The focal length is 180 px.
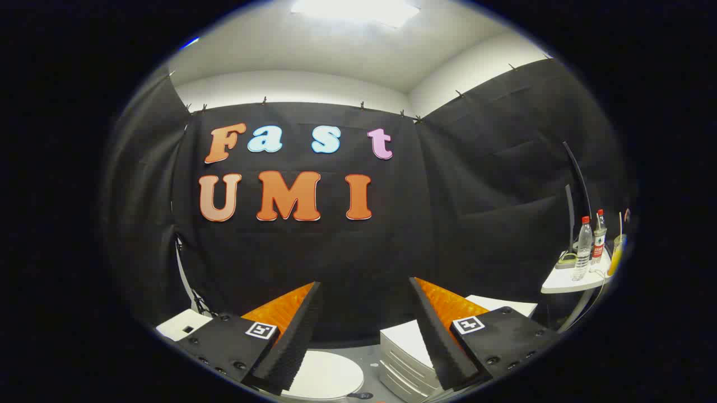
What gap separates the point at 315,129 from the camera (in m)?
1.279

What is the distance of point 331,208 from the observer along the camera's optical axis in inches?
46.57

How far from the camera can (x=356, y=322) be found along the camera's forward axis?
1121 mm

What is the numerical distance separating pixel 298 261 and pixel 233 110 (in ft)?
5.039

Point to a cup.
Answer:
[616, 254]

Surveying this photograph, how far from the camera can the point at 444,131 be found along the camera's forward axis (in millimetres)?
1369

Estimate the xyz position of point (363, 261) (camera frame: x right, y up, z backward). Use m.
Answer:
(-0.007, -0.402, -1.191)

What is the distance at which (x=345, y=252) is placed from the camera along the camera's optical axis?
116.6 centimetres

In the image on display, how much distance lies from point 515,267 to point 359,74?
3414 millimetres

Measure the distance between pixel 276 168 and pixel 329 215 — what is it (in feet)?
1.683

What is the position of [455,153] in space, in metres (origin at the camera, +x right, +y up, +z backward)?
(0.730, 0.514, -1.277)

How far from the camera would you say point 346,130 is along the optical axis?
1.371m

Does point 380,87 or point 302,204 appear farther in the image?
point 380,87

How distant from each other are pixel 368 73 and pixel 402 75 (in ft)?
1.794

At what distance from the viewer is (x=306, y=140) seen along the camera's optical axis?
4.031 feet

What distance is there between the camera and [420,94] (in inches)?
89.34

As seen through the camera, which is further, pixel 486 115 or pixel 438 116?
pixel 438 116
